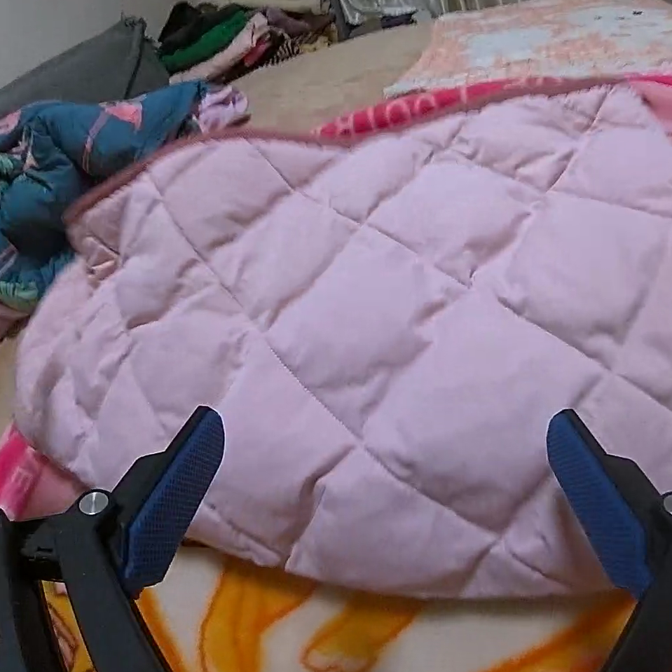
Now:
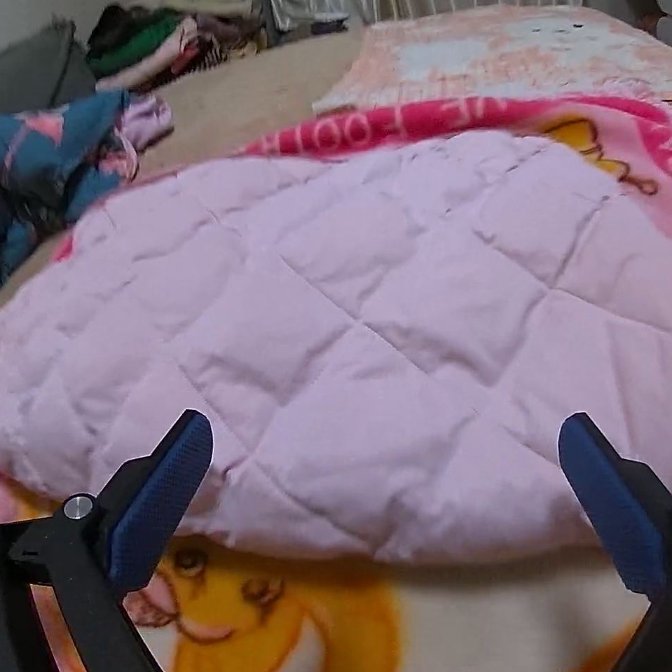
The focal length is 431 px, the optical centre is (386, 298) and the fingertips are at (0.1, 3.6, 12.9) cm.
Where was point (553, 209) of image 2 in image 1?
[608, 175]
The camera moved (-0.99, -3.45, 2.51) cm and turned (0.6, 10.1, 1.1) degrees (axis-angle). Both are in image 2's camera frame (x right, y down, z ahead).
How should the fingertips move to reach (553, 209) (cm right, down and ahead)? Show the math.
Same point in image 1: (608, 175)
Lens distortion: too large to triangulate
Estimated depth ~ 22.3 cm
Right of the camera ~ 9.3 cm
Down from the camera ~ -4.9 cm
Offset = (right, down, depth) - fingertips = (9.3, -4.9, 22.3) - (0.1, 3.6, 12.9) = (9.2, -8.5, 9.4) cm
Between the fingers? no
